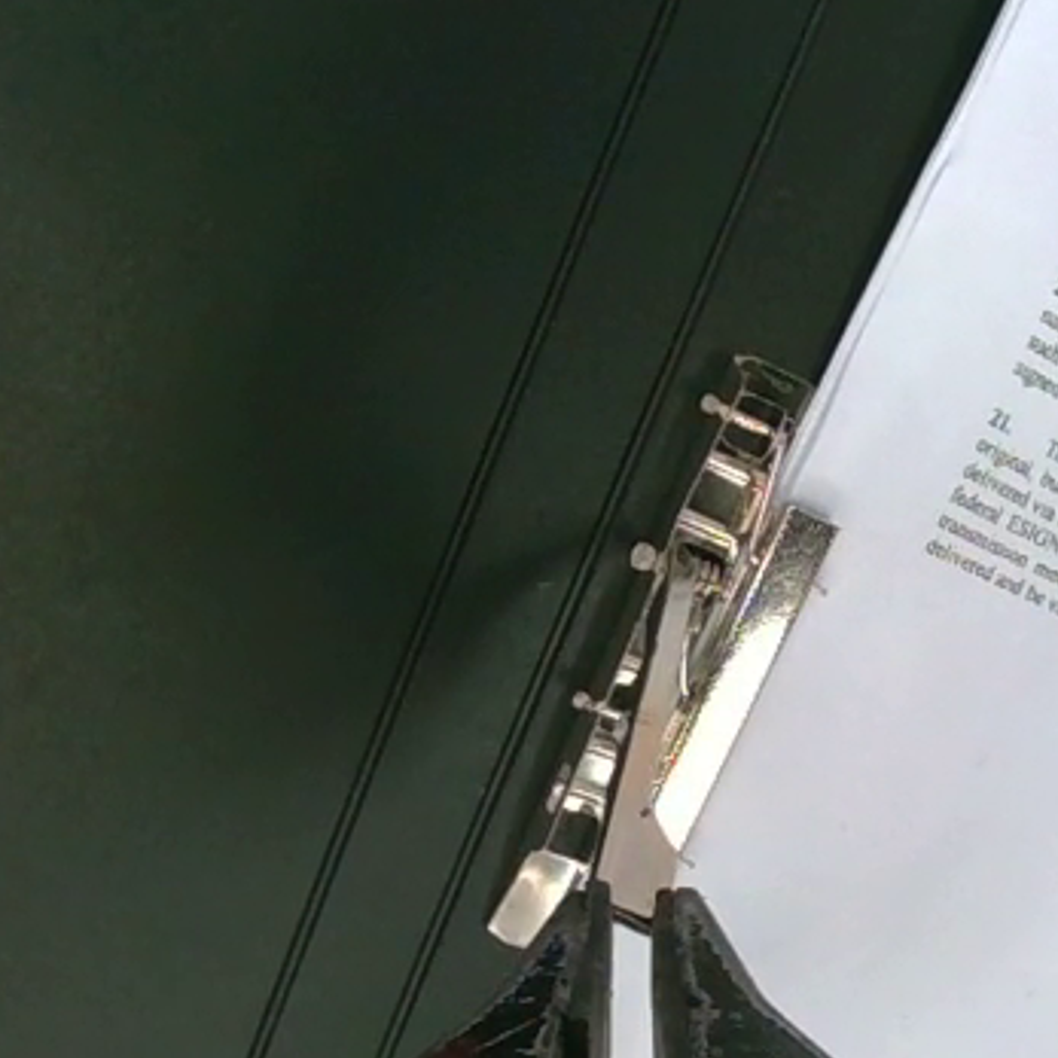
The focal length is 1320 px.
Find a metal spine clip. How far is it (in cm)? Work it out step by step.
Location: (733, 565)
Endpoints: (623, 647), (751, 705)
Size in pixels = sqrt((751 - 623)^2 + (705 - 647)^2) = 141 px
Real size: about 2.2 cm
Depth = focal length * real size / size in pixels = 1320 * 2.2 / 141 = 20.6 cm
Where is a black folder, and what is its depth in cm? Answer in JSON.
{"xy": [50, 367], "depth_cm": 17.1}
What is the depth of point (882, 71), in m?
0.186
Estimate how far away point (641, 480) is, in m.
0.195
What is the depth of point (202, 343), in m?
0.174
